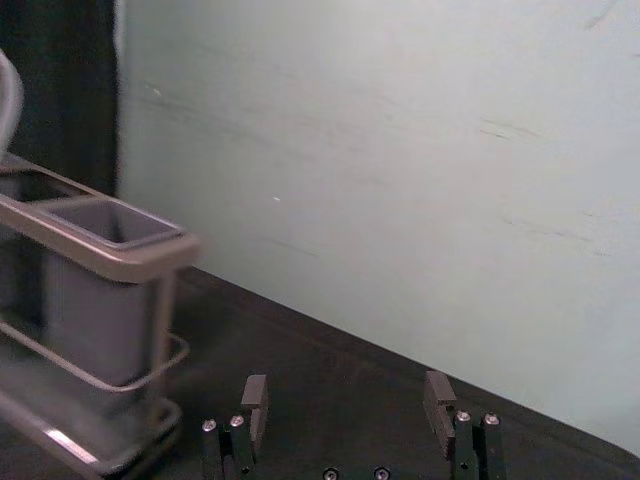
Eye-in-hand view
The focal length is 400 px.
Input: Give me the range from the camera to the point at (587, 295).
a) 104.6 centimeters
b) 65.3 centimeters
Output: b
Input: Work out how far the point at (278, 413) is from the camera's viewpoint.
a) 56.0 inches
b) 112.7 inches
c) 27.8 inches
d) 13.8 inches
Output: d
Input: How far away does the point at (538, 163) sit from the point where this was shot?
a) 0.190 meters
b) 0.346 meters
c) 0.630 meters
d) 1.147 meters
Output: c
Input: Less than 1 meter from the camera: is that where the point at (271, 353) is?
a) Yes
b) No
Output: a
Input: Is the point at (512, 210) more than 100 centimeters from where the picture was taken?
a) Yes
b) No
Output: b
